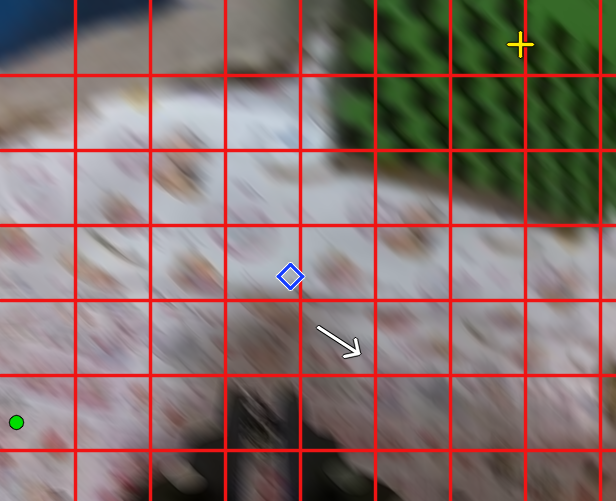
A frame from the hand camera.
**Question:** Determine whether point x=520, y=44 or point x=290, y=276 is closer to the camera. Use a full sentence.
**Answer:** Comparing point x=520, y=44 and point x=290, y=276, the smaller distance from the camera belongs to point x=520, y=44.

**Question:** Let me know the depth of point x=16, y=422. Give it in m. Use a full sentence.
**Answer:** Measured from the camera, point x=16, y=422 is 0.157 m away.

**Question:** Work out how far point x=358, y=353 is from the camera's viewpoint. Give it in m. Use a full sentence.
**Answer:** The camera is separated from point x=358, y=353 by 0.257 m.

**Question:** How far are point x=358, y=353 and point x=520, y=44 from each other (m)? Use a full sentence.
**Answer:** The actual distance between point x=358, y=353 and point x=520, y=44 is close to 0.208 m.

